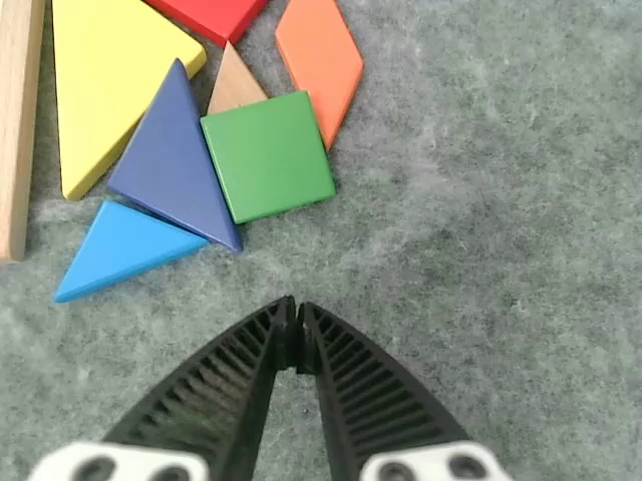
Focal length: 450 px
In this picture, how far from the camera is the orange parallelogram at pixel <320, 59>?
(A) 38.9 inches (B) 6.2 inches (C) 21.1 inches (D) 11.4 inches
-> B
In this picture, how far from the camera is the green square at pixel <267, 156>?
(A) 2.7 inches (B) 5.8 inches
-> B
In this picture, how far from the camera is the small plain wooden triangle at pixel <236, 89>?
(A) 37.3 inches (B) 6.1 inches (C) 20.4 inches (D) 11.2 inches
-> B
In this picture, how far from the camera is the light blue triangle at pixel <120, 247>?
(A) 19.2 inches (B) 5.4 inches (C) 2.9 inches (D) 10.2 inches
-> B
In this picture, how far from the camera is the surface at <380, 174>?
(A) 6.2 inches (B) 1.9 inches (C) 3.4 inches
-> A
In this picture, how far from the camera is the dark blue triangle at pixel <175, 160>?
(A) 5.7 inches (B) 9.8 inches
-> A
